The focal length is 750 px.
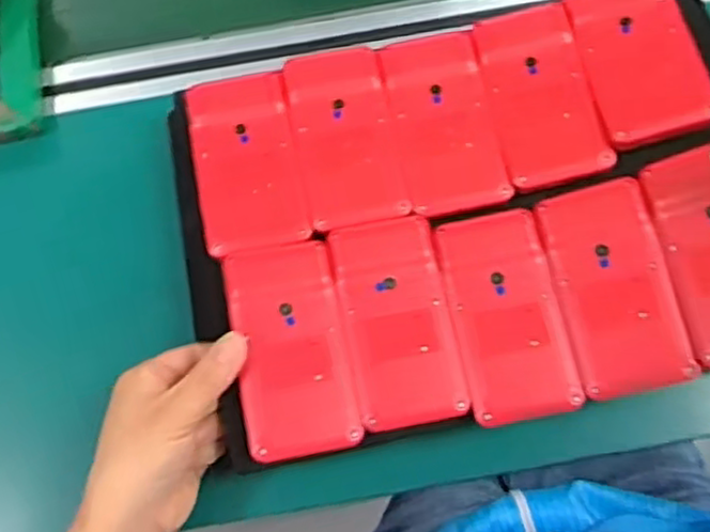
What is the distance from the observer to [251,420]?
0.410 meters

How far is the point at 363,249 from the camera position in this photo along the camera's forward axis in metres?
0.447

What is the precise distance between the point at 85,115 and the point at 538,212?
33.1cm

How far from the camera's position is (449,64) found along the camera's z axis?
0.483 m

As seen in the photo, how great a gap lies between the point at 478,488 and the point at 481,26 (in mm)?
362

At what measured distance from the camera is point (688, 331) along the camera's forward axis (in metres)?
0.414

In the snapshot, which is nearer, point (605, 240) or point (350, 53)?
point (605, 240)

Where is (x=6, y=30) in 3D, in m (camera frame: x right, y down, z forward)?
(-0.254, -0.172, 0.547)

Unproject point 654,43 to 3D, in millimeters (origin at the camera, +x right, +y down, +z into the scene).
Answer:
(184, -137, 463)

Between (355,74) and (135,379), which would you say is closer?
(135,379)

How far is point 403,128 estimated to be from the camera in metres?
0.472

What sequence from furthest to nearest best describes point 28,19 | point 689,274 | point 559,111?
point 28,19 > point 559,111 > point 689,274

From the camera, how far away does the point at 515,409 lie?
42.0 centimetres

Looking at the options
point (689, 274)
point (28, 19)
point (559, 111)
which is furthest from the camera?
point (28, 19)

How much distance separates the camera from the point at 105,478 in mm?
388

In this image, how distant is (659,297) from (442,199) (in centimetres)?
13.5

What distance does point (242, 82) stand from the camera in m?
0.480

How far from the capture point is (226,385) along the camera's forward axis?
0.402 meters

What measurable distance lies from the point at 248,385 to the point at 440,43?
249mm

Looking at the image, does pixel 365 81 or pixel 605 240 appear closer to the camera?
pixel 605 240

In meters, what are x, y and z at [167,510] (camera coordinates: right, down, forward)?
(-0.102, 0.133, 0.407)

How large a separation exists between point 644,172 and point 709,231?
0.164ft

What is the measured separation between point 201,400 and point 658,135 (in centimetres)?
30.6
